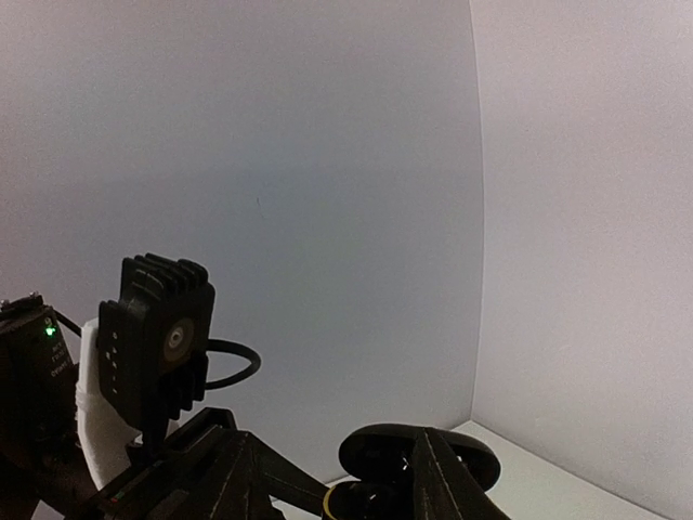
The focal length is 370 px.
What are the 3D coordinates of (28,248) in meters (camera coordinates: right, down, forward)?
(-0.337, -0.013, 0.307)

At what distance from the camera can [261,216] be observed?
441 millimetres

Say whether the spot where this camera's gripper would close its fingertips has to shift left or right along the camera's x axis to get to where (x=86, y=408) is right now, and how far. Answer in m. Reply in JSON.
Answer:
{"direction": "left", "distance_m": 0.084}

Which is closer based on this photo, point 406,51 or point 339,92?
point 339,92

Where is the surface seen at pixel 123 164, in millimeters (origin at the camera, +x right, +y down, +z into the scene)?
(-235, -106, 353)

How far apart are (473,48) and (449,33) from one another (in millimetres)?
68

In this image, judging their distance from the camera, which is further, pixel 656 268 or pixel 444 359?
pixel 444 359

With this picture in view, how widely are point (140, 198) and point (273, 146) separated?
0.171 m

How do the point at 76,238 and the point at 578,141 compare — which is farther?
the point at 578,141

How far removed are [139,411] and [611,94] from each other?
60.3cm

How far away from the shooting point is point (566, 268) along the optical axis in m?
0.504

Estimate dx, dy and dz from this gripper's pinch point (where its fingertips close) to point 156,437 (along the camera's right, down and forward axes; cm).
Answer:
(-6.6, 1.2, 2.1)

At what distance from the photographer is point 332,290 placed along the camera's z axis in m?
0.502

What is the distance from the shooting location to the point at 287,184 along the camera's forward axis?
1.483 feet

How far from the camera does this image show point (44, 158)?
30.5cm

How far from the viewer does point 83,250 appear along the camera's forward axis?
340 mm

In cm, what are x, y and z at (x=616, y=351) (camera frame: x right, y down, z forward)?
(40.7, 13.3, 43.1)

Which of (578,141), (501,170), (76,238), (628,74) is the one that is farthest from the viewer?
(501,170)

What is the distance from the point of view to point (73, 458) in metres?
0.135

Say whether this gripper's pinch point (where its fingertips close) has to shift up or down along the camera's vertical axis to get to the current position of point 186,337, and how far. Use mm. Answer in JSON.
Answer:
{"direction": "up", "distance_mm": 27}

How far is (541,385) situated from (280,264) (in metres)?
0.480

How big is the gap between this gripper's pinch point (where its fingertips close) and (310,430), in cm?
46.0

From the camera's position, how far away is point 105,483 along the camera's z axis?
0.104 metres

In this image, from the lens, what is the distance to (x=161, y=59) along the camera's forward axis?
1.160 ft

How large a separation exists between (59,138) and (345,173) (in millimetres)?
362

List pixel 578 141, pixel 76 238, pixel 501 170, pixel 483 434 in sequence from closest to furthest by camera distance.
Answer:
1. pixel 76 238
2. pixel 578 141
3. pixel 501 170
4. pixel 483 434
